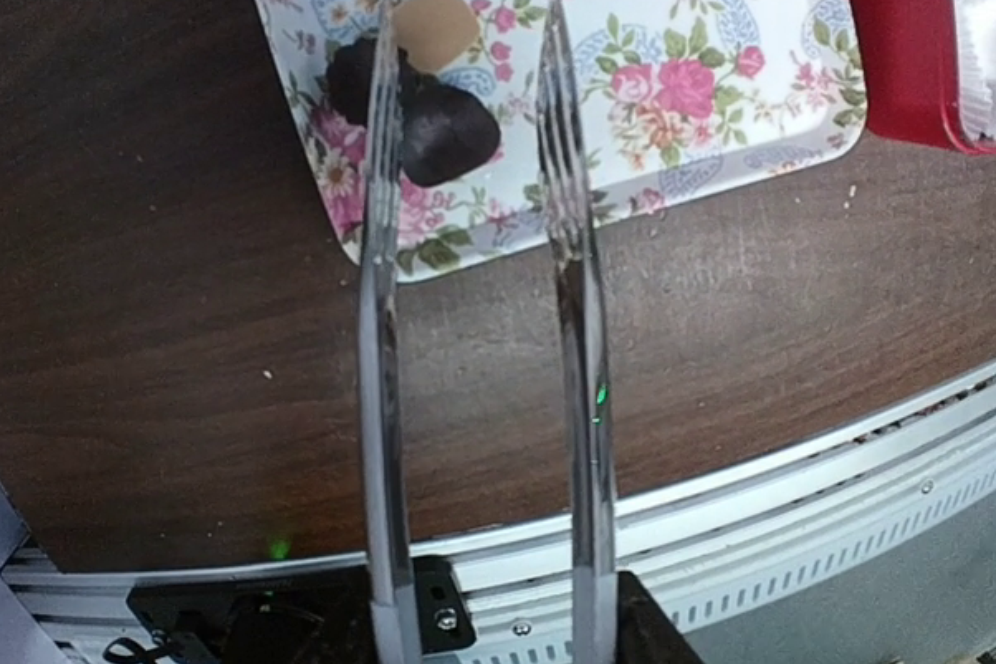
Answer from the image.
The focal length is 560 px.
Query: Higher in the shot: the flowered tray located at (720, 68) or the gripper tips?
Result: the flowered tray located at (720, 68)
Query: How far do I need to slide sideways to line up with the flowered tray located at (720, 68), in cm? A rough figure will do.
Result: 8 cm to the right
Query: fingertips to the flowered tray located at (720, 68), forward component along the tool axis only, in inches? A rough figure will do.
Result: approx. 6 in
